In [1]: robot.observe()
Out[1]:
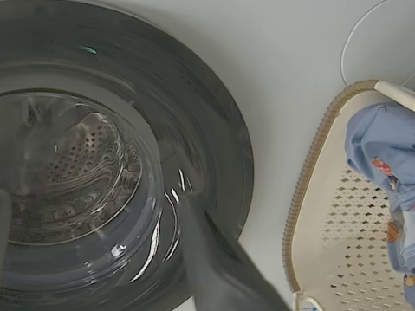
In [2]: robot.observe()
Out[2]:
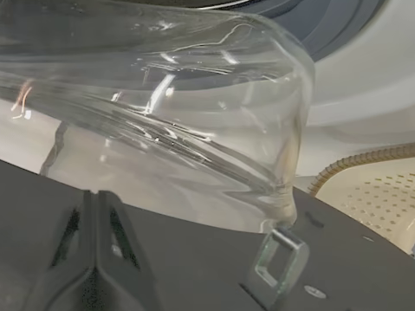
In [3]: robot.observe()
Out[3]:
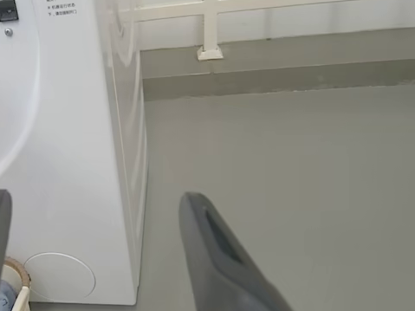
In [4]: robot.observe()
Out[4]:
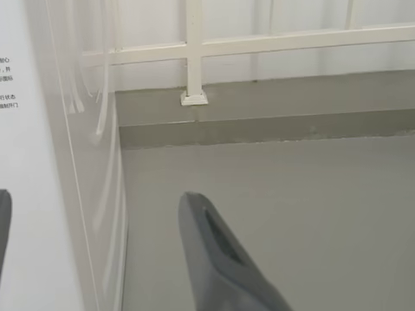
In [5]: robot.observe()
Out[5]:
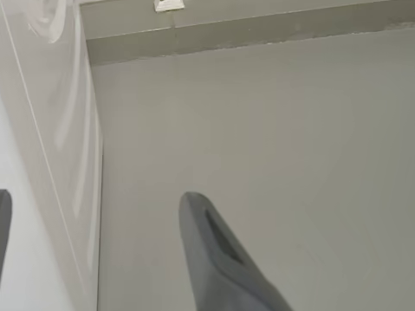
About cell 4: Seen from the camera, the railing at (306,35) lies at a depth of 111.4cm.
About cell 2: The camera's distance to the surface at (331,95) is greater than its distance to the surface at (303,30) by 9.6cm.
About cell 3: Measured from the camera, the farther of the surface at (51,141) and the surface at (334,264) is the surface at (334,264).
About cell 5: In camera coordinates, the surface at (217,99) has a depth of 88.9cm.
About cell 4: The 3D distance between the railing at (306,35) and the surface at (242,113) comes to 23.2cm.
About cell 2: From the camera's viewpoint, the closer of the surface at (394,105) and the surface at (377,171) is the surface at (394,105).
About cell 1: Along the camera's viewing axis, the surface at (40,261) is 54.8cm out.
